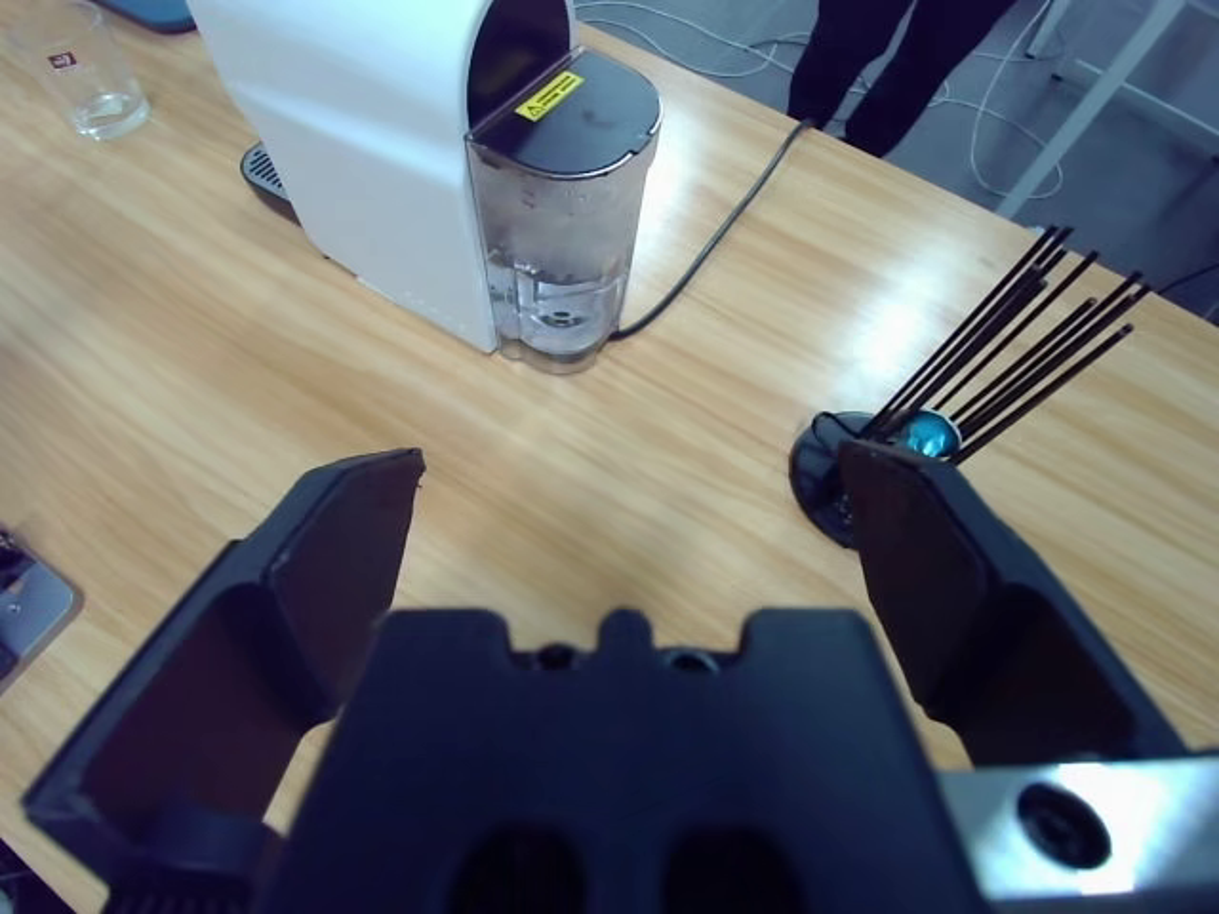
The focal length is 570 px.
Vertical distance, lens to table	0.348 m
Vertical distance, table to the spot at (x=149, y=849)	0.281 m
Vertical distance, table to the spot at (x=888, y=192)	0.000 m
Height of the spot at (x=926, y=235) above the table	0.000 m
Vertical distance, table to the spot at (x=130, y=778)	0.281 m
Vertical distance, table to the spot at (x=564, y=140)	0.167 m
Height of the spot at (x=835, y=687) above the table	0.299 m
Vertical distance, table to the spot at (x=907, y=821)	0.304 m
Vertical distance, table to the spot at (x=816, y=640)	0.296 m
